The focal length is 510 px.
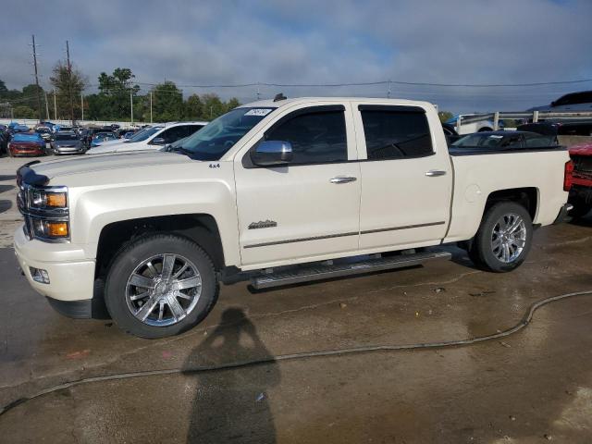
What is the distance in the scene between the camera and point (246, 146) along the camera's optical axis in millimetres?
4336

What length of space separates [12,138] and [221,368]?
104ft

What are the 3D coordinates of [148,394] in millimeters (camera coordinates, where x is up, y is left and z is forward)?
(-1161, 993, 3414)

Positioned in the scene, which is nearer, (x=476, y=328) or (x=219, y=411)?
(x=219, y=411)

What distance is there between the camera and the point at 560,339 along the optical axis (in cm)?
432

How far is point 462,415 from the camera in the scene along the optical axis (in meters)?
3.17

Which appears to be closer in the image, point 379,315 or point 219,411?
point 219,411

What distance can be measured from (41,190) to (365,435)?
2.87 metres

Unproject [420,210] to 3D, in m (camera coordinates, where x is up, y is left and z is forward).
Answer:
(0.12, -1.26, 5.15)

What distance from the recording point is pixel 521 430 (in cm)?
303

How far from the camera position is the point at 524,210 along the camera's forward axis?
19.8ft

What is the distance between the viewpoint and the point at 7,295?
5238 millimetres

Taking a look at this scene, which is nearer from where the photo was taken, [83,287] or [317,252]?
[83,287]

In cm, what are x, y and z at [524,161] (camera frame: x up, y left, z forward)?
(69, -262, 582)

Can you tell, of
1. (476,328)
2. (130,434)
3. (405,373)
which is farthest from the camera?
(476,328)

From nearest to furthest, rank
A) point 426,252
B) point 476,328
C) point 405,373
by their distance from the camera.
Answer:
point 405,373
point 476,328
point 426,252

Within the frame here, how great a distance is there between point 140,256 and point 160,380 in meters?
0.98

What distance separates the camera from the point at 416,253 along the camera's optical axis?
5.43m

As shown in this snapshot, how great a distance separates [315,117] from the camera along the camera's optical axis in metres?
4.70

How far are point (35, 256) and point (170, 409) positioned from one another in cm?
160

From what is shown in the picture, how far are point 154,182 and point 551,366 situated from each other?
3347 millimetres

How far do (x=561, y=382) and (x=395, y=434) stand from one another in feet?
4.70

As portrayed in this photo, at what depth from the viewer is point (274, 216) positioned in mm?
4387
